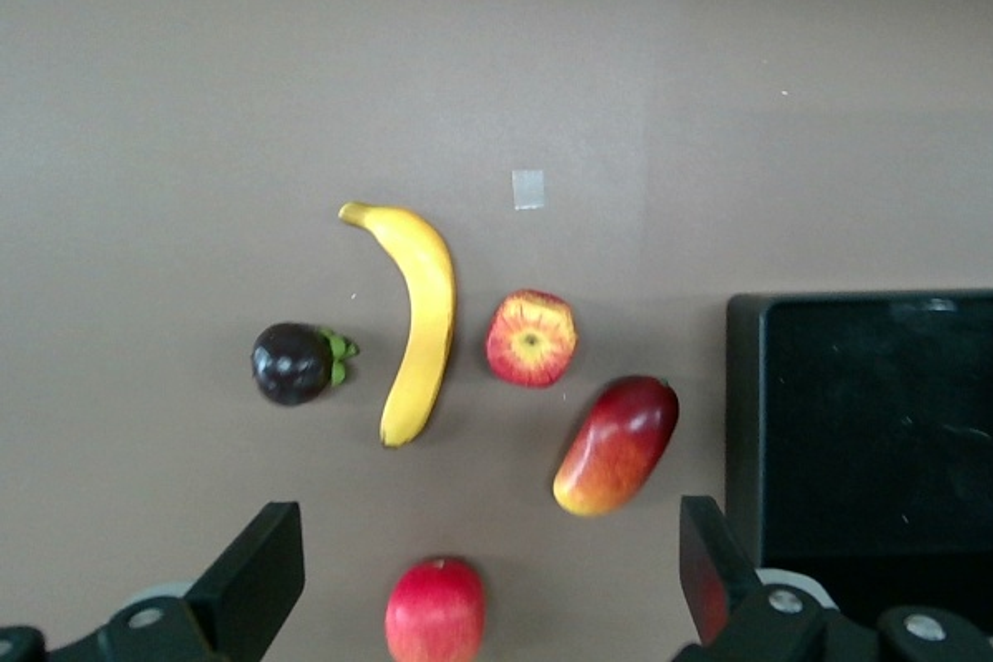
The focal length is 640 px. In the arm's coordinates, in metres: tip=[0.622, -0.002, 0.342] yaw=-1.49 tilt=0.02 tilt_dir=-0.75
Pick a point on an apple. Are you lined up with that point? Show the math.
Apple: pixel (531, 335)
Going straight down, the gripper lands at: (515, 329)
Offset right in the image ≈ 0.011 m
Offset up in the image ≈ -0.005 m
Image right, in the arm's axes = (cos(yaw), sin(yaw)) = (cos(-1.49), sin(-1.49)) = (0.081, -0.997)
Image up, in the arm's axes = (-sin(yaw), cos(yaw)) = (0.997, 0.081)
Move = offset right · image right + offset up · image up = 0.011 · (0.081, -0.997) + (-0.005) · (0.997, 0.081) = (-0.004, -0.011) m
Target = tip + move = (0.622, -0.002) + (-0.004, -0.011) = (0.618, -0.013) m
Distance to move = √((-0.004)² + (-0.011)²) = 0.012 m
Lined up (within 0.02 m)? 0.012 < 0.02, so yes
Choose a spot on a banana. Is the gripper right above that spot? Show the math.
Banana: pixel (416, 324)
Going straight down, the gripper lands at: (515, 329)
Offset right in the image ≈ -0.074 m
Offset up in the image ≈ 0.002 m
Image right, in the arm's axes = (cos(yaw), sin(yaw)) = (cos(-1.49), sin(-1.49)) = (0.081, -0.997)
Image up, in the arm's axes = (-sin(yaw), cos(yaw)) = (0.997, 0.081)
Move = offset right · image right + offset up · image up = -0.074 · (0.081, -0.997) + 0.002 · (0.997, 0.081) = (-0.004, 0.074) m
Target = tip + move = (0.622, -0.002) + (-0.004, 0.074) = (0.618, 0.072) m
Distance to move = √((-0.004)² + 0.074²) = 0.074 m
Lined up (within 0.02 m)? 0.074 ≥ 0.02, so no
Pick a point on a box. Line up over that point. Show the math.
Box: pixel (741, 415)
Going straight down, the gripper lands at: (515, 329)
Offset right in the image ≈ 0.164 m
Offset up in the image ≈ -0.069 m
Image right, in the arm's axes = (cos(yaw), sin(yaw)) = (cos(-1.49), sin(-1.49)) = (0.081, -0.997)
Image up, in the arm's axes = (-sin(yaw), cos(yaw)) = (0.997, 0.081)
Move = offset right · image right + offset up · image up = 0.164 · (0.081, -0.997) + (-0.069) · (0.997, 0.081) = (-0.056, -0.169) m
Target = tip + move = (0.622, -0.002) + (-0.056, -0.169) = (0.566, -0.171) m
Distance to move = √((-0.056)² + (-0.169)²) = 0.178 m
Lined up before the move (within 0.02 m)? 0.178 ≥ 0.02, so no
